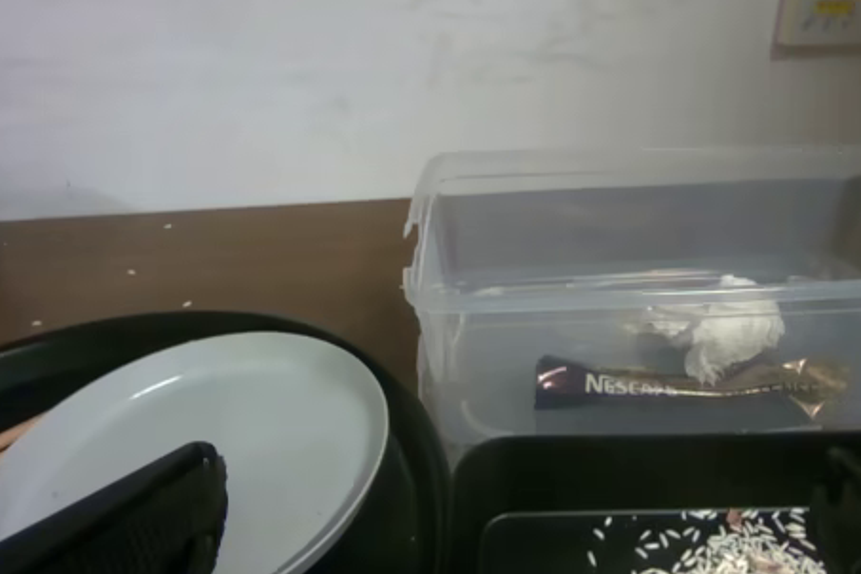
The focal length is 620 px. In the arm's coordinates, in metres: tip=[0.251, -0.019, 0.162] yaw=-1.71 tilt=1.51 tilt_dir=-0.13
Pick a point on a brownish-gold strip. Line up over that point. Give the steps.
Brownish-gold strip: at (711, 382)
Where the gripper would land: below the image
Gap right in the image ≈ 0.097 m
Gap up in the image ≈ 0.184 m
Image right, in the arm's axes = (cos(yaw), sin(yaw)) = (cos(-1.71), sin(-1.71)) = (-0.139, -0.990)
Image up, in the arm's axes = (-sin(yaw), cos(yaw)) = (0.990, -0.139)
Move = gap right × image right + gap up × image up = 0.097 × (-0.139, -0.990) + 0.184 × (0.990, -0.139) = (0.169, -0.122) m
Goal = tip + move = (0.251, -0.019) + (0.169, -0.122) = (0.420, -0.141) m
Length of the move = √(0.169² + (-0.122)²) = 0.208 m
Lined up to begin with (within 0.02 m)? 0.208 ≥ 0.02, so no
